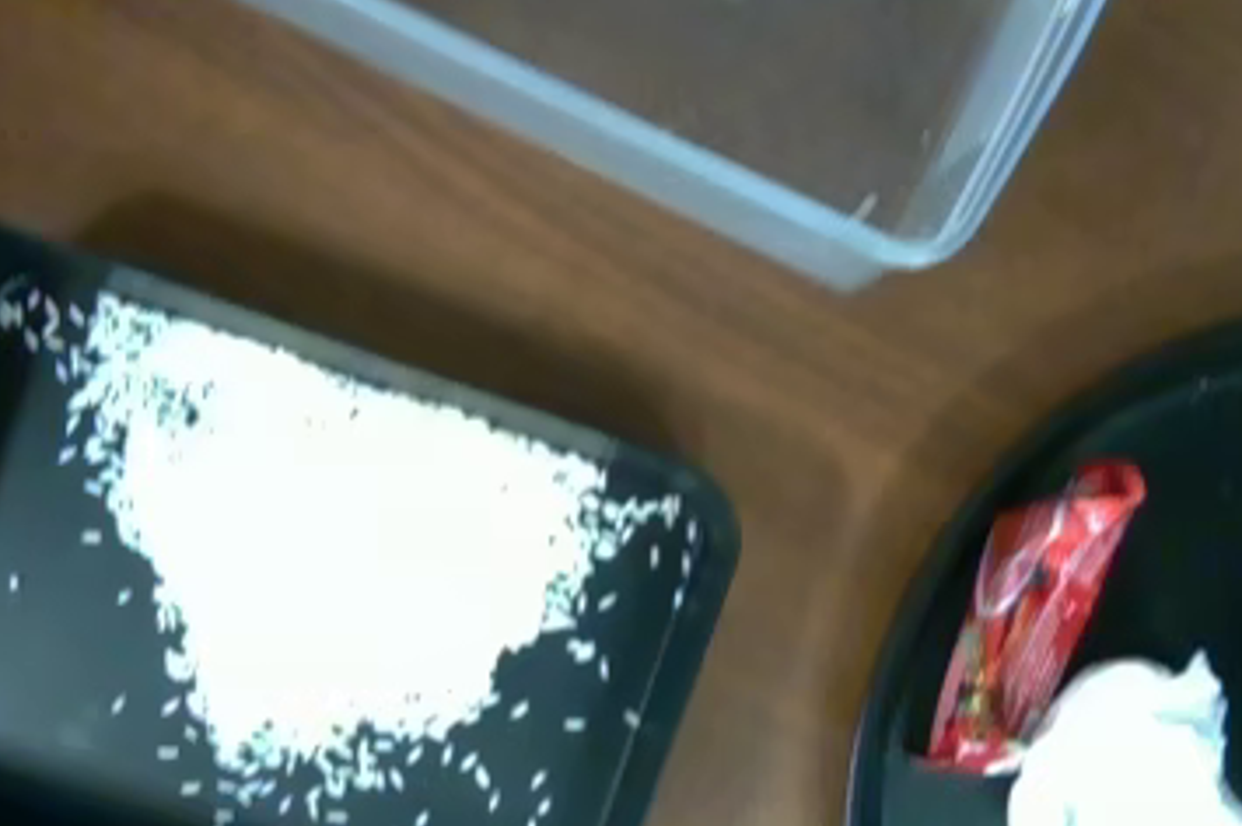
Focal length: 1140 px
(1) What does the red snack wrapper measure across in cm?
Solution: Roughly 3.8 cm.
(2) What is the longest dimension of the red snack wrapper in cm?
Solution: Roughly 11.1 cm.
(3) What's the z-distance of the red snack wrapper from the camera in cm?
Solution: Roughly 36.2 cm.
